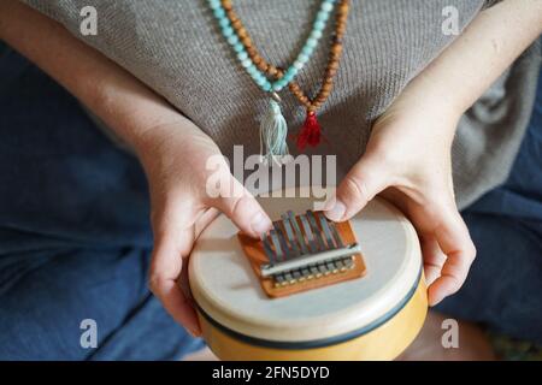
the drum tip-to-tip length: 0.197 meters.
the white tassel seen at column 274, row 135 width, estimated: 0.025 meters.
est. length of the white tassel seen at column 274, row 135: 0.059 meters.
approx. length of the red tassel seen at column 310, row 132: 0.037 meters.
